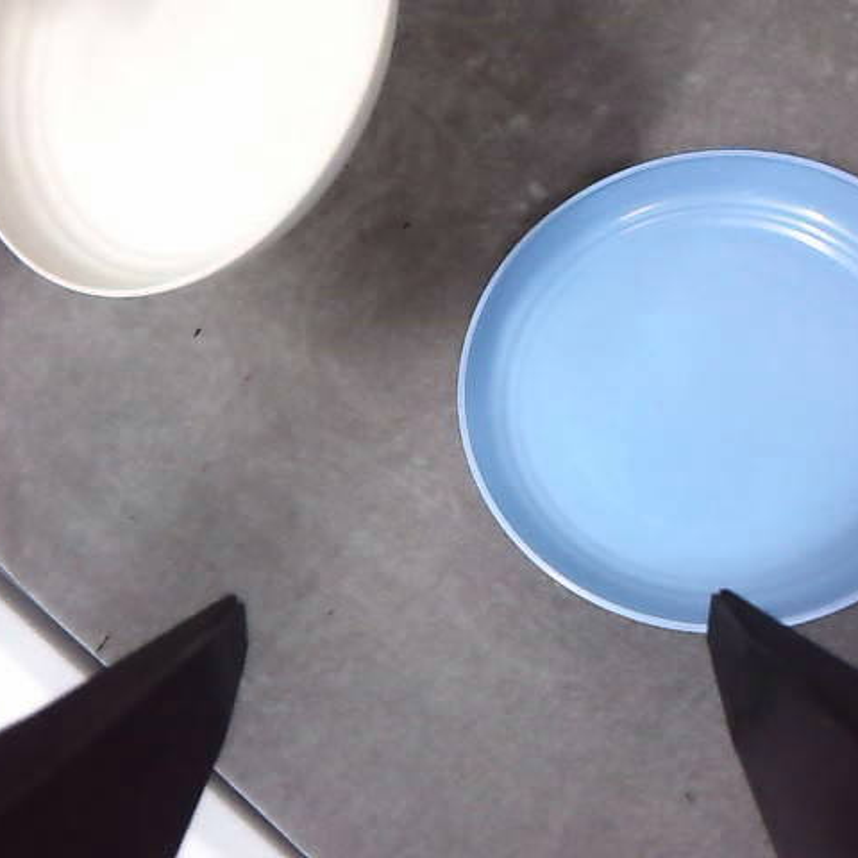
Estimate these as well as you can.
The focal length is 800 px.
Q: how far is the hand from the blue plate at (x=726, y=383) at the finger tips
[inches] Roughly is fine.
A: 9
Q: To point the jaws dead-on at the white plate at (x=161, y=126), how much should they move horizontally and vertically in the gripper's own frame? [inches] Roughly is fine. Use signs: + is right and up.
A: -5, 3
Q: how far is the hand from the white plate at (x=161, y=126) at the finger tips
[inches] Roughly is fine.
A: 11
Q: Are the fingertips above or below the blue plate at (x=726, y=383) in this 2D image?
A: below
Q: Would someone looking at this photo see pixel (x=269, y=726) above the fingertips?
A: no
